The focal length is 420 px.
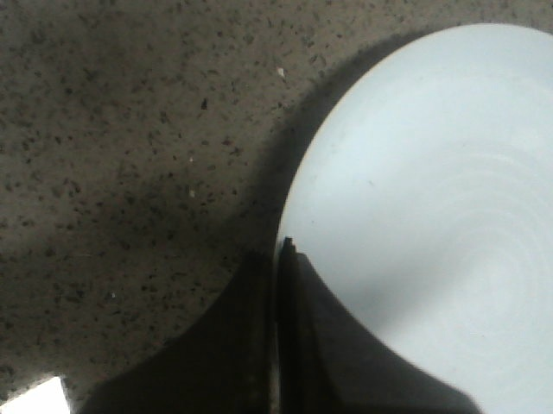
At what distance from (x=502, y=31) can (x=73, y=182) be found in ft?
0.513

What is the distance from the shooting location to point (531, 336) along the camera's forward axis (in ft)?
0.572

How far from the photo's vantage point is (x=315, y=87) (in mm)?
148

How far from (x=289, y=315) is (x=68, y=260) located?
0.067m

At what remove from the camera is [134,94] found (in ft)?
0.428

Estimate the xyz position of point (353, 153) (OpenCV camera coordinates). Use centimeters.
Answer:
(2.7, -1.2, 15.0)

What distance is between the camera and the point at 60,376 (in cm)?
12.0

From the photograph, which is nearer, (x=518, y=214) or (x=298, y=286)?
(x=298, y=286)

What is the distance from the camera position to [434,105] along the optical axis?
0.520ft

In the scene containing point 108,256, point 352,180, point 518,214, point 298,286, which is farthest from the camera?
point 518,214

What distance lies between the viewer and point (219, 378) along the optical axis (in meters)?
0.061

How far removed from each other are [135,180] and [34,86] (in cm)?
3.8

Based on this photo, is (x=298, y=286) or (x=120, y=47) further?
(x=120, y=47)

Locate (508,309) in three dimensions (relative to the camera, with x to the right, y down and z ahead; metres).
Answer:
(0.093, 0.049, 0.171)

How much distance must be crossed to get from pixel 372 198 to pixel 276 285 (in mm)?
51

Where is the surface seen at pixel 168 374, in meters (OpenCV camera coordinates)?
(-0.016, 0.027, 0.062)

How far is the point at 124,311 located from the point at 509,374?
14.9 cm

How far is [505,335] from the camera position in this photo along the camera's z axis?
0.171m

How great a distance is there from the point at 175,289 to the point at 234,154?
4.6 centimetres

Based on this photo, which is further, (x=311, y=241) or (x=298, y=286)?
(x=311, y=241)

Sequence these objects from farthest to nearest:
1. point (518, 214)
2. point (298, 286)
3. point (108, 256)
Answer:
point (518, 214) → point (108, 256) → point (298, 286)

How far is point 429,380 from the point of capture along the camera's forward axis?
0.212 ft

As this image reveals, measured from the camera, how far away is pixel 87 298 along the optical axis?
123 millimetres
